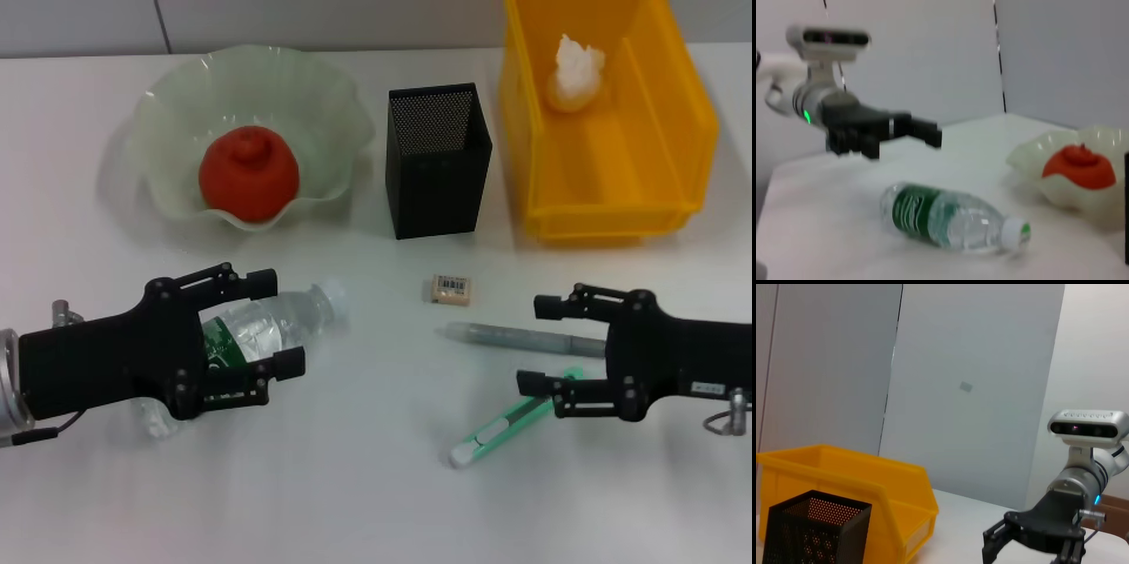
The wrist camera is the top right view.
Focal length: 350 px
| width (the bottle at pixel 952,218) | 2.4 in. |
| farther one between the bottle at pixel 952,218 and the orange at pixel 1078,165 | The orange. |
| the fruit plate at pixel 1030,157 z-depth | 20.0 in. |
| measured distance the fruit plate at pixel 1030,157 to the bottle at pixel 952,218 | 7.7 in. |
